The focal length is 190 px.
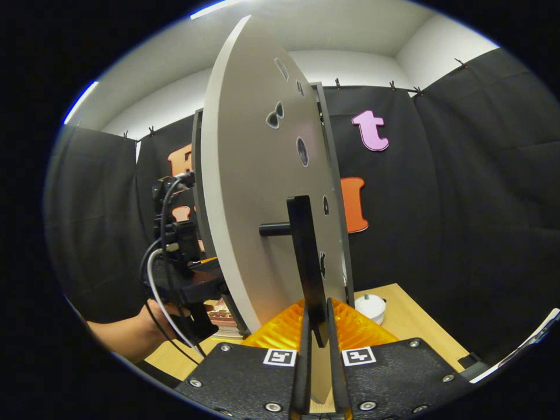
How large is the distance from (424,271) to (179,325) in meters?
1.078

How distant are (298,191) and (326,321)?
153mm

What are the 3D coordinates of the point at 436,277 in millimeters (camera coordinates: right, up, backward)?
(856, -437, -704)

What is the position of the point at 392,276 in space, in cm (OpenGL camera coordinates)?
(55.7, -39.1, -76.5)

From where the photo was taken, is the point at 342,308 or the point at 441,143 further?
the point at 441,143

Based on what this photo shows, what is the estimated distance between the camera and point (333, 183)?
38.7 cm

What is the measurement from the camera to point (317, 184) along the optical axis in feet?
0.928

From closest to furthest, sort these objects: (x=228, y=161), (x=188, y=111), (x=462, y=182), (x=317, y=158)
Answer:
(x=228, y=161)
(x=317, y=158)
(x=462, y=182)
(x=188, y=111)

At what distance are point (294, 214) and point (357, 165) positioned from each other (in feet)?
2.602

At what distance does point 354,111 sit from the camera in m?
0.766

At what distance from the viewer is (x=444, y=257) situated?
69.1 centimetres

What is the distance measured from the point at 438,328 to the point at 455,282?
0.559m

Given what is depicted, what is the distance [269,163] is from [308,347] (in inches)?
6.07

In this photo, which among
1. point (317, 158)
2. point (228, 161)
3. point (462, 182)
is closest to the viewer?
point (228, 161)

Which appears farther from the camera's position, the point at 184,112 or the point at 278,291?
the point at 184,112

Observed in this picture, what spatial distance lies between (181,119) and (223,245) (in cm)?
113.6

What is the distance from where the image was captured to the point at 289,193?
7.27 inches

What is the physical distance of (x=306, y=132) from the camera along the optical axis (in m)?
0.270

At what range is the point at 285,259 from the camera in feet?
0.519

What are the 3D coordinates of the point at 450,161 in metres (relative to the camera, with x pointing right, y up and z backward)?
(0.834, 0.293, -0.612)

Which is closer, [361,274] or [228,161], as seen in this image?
[228,161]

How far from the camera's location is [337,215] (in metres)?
0.384

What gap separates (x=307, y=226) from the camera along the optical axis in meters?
0.112
